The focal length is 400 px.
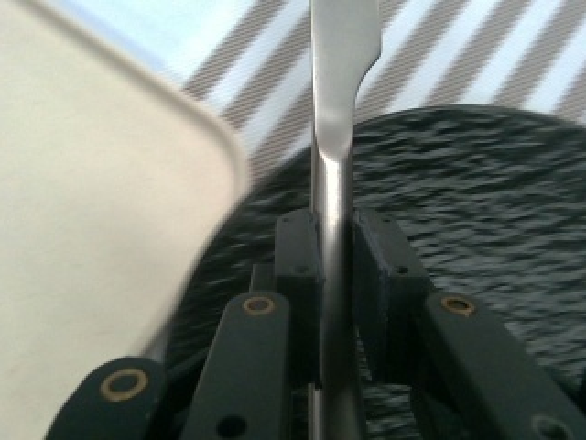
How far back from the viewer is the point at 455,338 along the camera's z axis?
0.061m

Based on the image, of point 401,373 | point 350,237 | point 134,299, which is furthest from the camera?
point 134,299

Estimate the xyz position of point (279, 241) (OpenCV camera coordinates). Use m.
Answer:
(-0.003, 0.005, 0.088)

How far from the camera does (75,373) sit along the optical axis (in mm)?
158

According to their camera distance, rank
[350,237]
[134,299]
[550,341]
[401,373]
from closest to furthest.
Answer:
[401,373], [350,237], [550,341], [134,299]

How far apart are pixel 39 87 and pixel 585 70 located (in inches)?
9.40

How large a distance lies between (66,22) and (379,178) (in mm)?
158

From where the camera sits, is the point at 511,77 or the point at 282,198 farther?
the point at 511,77

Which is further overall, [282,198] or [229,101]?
[229,101]

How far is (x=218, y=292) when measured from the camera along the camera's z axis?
14.0cm

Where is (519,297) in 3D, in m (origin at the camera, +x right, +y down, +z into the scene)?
(0.079, 0.027, 0.138)

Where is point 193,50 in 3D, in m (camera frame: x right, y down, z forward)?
(-0.045, -0.077, 0.180)

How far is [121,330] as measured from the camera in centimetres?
15.9

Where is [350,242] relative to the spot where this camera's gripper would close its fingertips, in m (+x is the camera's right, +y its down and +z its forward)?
(0.005, -0.001, -0.014)

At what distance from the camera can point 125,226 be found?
6.57 inches

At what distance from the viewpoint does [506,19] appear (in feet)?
0.562

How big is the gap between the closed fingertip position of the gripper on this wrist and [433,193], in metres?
0.054

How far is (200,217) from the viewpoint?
16.5cm

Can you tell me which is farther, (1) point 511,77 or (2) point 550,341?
(1) point 511,77

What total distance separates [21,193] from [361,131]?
0.148 meters

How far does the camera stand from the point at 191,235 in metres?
0.164

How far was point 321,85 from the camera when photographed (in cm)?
10.5

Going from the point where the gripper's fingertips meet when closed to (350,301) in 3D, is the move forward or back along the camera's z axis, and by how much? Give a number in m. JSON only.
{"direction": "back", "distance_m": 0.019}

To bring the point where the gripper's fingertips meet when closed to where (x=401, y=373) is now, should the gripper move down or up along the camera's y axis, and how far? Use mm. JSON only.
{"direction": "down", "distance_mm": 23}

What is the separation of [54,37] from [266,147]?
11.6cm

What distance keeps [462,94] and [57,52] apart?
18.3cm

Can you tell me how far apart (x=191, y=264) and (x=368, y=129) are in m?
0.087
